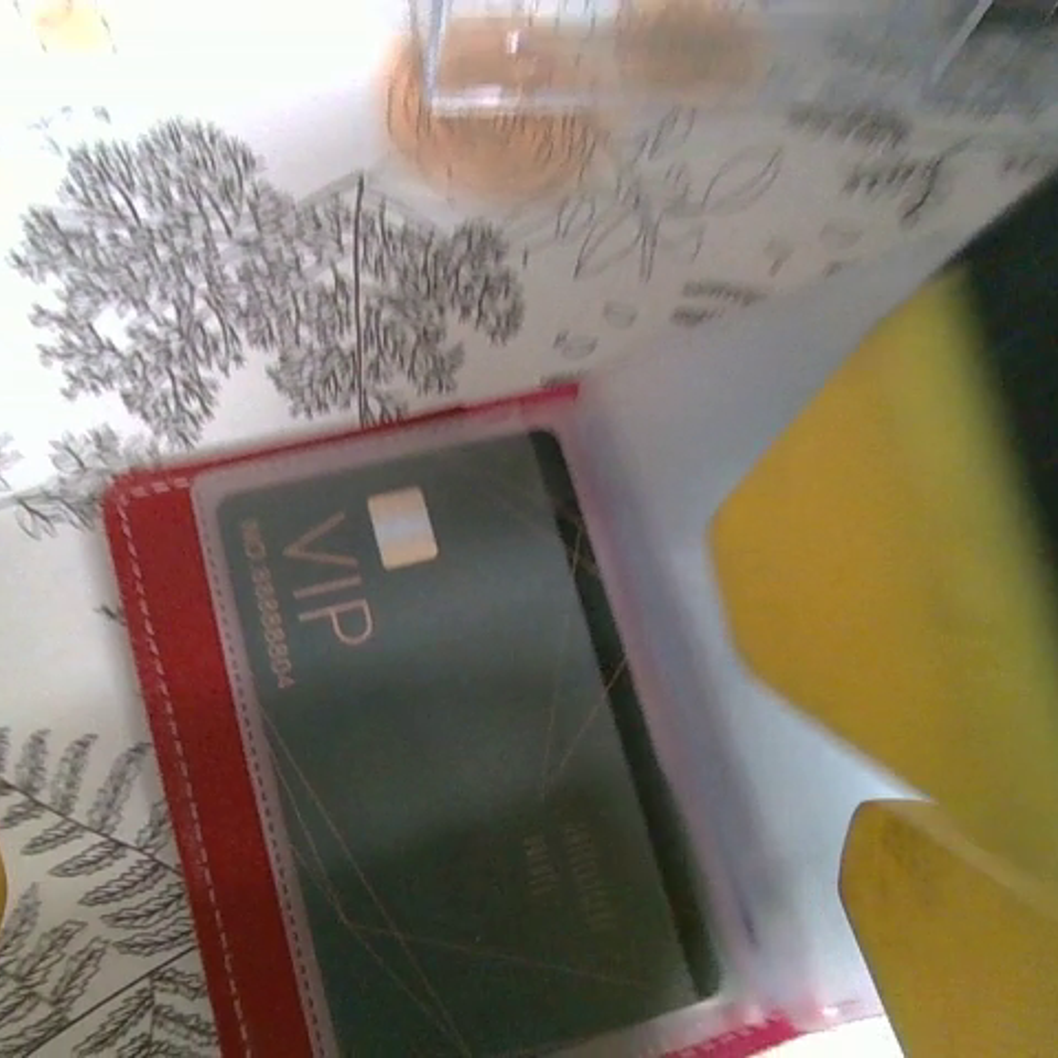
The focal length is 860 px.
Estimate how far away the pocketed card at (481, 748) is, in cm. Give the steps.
True size ≈ 5.4 cm
Edges: (280, 797), (640, 711)
Size in the image = √((640 − 280)² + (797 − 711)²) = 370 px
Distance = focal length × true size ÷ size in the image = 860 × 5.4 ÷ 370 = 12.6 cm
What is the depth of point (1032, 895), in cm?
6.8
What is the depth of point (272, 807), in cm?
11.9
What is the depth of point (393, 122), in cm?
15.7
